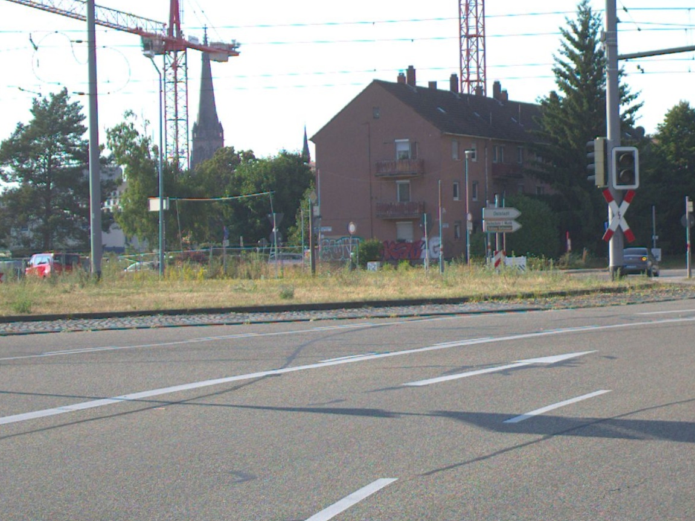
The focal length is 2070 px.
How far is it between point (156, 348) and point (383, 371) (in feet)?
15.9

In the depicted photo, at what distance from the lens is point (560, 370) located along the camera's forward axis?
2179 cm

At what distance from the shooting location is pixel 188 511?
11.5 meters

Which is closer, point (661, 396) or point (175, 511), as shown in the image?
point (175, 511)

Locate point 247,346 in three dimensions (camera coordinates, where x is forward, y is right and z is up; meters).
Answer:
(25.84, -1.25, -1.07)

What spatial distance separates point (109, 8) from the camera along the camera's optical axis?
61.8m

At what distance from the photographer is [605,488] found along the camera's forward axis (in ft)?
40.4

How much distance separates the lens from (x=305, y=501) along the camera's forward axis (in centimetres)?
1174

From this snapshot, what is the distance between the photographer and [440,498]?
11.9 m

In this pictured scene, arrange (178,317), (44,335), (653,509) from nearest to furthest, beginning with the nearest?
(653,509) < (44,335) < (178,317)

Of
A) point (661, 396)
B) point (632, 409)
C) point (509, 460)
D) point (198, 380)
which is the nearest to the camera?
point (509, 460)

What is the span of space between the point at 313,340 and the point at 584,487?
14.8m

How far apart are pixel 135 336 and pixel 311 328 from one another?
2702mm

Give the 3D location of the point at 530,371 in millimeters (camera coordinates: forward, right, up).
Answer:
(21381, 1892, -1142)

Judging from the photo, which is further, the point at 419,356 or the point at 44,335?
the point at 44,335

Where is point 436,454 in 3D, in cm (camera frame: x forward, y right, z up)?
(1419, 61, -133)

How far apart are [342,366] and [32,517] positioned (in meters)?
11.7

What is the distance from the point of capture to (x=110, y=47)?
61.8m

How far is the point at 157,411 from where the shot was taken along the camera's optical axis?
17824 millimetres

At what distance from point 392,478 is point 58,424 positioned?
15.0ft

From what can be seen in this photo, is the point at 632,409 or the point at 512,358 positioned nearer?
the point at 632,409

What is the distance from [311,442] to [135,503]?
3371 millimetres

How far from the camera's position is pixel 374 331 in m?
29.0
